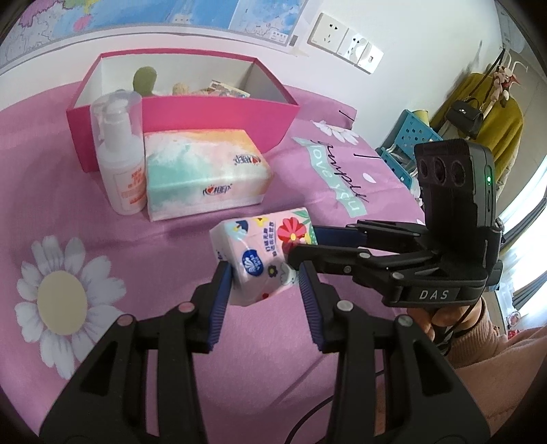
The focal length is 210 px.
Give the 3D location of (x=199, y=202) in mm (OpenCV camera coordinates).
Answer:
(-62, -12, 192)

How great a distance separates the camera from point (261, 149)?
0.30 m

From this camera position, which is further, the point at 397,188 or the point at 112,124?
the point at 397,188

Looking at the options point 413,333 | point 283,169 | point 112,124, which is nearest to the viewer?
point 413,333

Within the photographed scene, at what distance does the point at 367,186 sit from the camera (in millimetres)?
377

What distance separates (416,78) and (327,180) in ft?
2.23

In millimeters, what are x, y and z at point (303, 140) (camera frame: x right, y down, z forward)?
(74, -143, 384)

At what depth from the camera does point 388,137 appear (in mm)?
779

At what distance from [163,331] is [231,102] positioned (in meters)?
0.22

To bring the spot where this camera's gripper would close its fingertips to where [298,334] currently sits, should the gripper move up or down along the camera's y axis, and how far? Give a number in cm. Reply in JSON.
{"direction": "down", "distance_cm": 7.7}

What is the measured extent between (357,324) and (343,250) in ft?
0.21

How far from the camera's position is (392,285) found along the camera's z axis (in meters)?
0.09

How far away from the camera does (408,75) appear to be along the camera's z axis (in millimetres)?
490

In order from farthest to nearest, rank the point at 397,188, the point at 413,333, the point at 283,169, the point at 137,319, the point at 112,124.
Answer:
the point at 397,188 > the point at 283,169 > the point at 137,319 > the point at 112,124 > the point at 413,333

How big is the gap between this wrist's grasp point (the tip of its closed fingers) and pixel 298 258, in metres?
0.02

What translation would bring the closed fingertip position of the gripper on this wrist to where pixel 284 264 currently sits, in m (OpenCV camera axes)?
(0.013, -0.002, 0.004)

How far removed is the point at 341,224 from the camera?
0.926 feet

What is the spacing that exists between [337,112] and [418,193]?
0.62 meters

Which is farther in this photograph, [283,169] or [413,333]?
[283,169]

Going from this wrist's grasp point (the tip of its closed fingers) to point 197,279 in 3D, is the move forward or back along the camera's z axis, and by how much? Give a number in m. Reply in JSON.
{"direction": "forward", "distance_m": 0.043}

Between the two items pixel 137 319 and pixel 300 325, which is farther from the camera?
pixel 300 325

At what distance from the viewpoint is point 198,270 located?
0.586ft

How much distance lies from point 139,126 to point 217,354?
0.635 feet

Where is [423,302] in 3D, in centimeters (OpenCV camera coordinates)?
(8.4, 4.7, 8.1)

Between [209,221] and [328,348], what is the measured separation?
0.17 meters

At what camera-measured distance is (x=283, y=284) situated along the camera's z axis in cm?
13.2

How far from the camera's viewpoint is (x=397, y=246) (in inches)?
6.27
